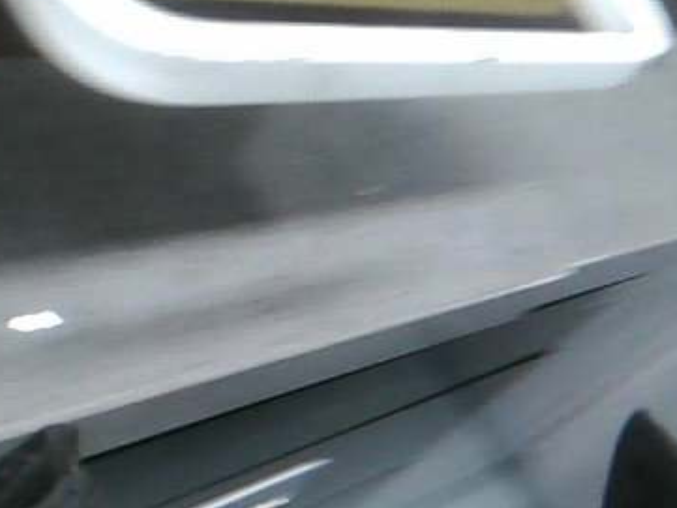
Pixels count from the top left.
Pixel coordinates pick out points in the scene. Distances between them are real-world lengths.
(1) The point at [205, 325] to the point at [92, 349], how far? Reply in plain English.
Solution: Straight-line distance, the point at [205, 325] to the point at [92, 349]: 38 millimetres.
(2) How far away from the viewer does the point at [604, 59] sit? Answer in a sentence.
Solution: Looking through the camera, the point at [604, 59] is about 200 millimetres away.
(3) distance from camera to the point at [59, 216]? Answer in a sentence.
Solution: The z-distance from the camera to the point at [59, 216] is 291 millimetres.
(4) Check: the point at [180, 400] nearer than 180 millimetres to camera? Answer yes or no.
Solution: No
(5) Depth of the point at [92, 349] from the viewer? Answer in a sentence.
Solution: The point at [92, 349] is at a depth of 269 millimetres.
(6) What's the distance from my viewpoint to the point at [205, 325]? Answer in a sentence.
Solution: From the look of it, the point at [205, 325] is 292 millimetres from the camera.
